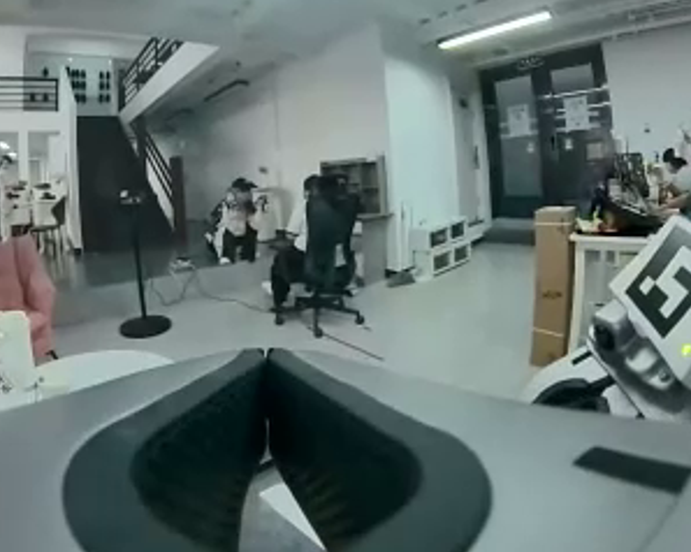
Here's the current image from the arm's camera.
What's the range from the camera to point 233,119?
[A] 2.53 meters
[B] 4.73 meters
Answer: [B] 4.73 meters
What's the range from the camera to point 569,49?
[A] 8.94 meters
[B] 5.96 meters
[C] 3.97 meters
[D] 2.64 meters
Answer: [C] 3.97 meters
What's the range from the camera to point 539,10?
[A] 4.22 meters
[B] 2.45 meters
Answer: [B] 2.45 meters
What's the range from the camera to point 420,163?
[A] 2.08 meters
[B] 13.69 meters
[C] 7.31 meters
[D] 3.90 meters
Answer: [D] 3.90 meters
